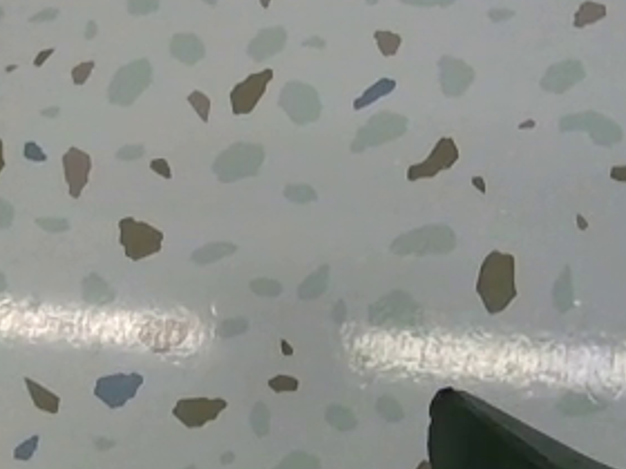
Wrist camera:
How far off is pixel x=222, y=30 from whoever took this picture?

34 centimetres

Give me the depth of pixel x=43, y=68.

35 centimetres

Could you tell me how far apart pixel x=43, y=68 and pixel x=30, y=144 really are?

3 centimetres

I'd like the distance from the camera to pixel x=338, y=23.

33 centimetres

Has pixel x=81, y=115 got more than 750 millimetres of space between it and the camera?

no

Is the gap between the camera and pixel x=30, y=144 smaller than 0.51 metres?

yes

